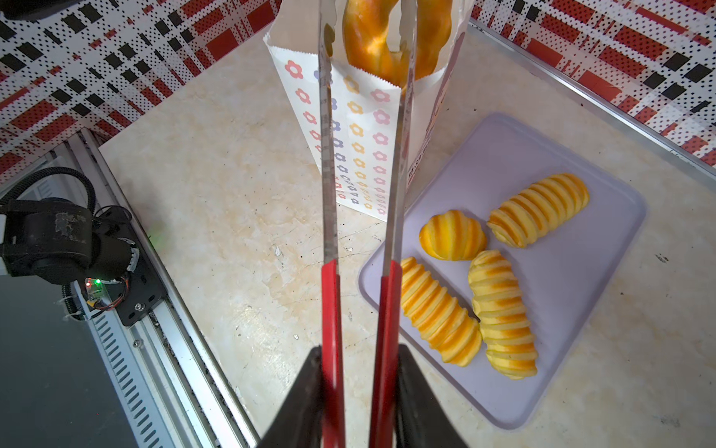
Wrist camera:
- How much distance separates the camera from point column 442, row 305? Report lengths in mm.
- 332 mm
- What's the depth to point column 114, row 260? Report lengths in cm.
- 38.6 cm
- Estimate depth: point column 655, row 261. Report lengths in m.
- 0.362 m
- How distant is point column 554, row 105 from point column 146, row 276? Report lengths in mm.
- 739 mm
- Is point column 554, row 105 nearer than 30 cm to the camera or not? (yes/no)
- no
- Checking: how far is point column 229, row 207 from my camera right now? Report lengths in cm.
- 45.0 cm
